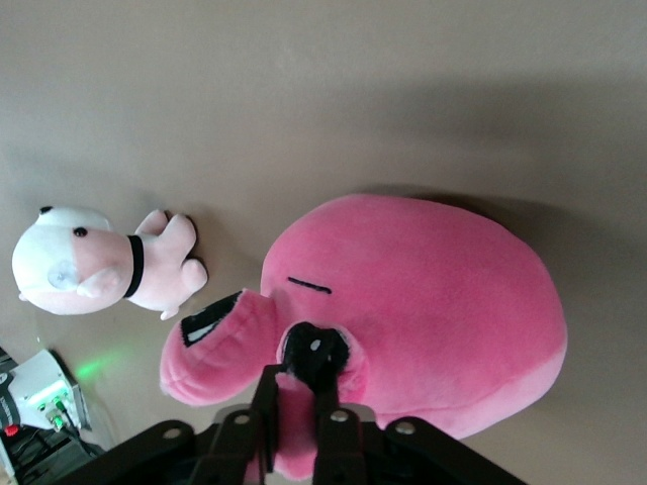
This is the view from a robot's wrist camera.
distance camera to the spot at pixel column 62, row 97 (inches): 22.2
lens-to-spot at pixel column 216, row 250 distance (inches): 18.1
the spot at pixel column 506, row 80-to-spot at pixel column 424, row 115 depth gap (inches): 1.4
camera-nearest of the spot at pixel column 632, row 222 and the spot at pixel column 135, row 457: spot at pixel column 135, row 457
